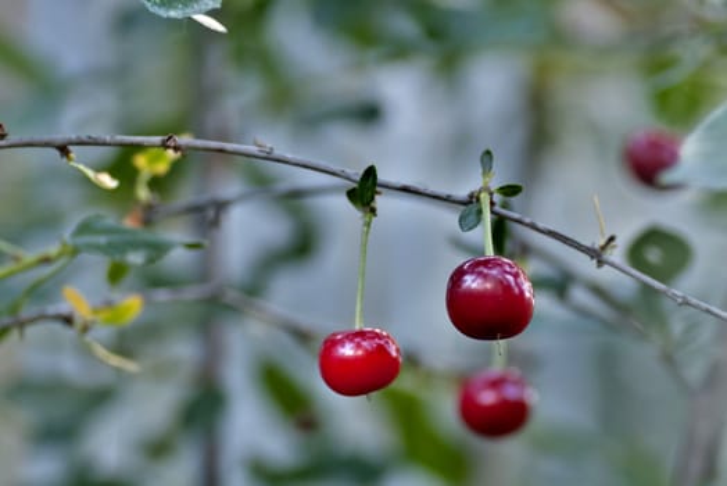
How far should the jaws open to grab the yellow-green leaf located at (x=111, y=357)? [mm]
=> I'd estimate 3 millimeters.
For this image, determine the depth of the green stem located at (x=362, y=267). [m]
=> 0.301 meters.
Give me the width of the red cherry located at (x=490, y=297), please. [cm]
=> That'd be about 1.7 centimeters.
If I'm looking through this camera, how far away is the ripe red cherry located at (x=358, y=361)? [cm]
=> The ripe red cherry located at (x=358, y=361) sits about 30.5 centimeters away.
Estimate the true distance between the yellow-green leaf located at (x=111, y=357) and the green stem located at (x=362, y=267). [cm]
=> Close to 9.4 centimeters.
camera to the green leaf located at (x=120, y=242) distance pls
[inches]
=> About 13.1 inches from the camera.
